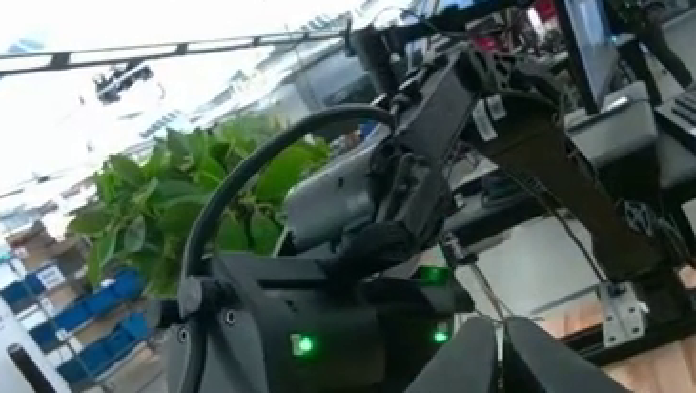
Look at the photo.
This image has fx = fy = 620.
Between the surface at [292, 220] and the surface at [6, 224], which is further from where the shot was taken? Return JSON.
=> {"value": "surface at [6, 224]"}
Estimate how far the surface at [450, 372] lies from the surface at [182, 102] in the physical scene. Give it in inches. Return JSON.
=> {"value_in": 225.0}
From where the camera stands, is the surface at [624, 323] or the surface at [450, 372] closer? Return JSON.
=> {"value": "surface at [450, 372]"}
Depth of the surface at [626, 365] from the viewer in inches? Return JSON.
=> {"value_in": 26.7}
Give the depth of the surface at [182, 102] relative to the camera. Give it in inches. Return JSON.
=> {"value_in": 219.0}
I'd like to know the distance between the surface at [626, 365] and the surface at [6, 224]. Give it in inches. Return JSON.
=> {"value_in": 237.7}
